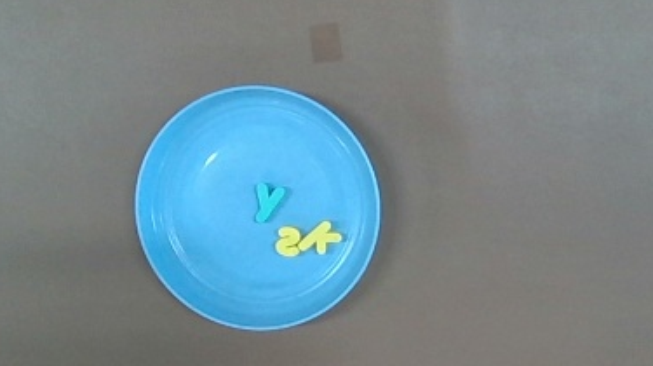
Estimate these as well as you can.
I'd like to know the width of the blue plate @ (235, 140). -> about 195 millimeters
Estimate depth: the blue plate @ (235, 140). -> about 554 millimeters
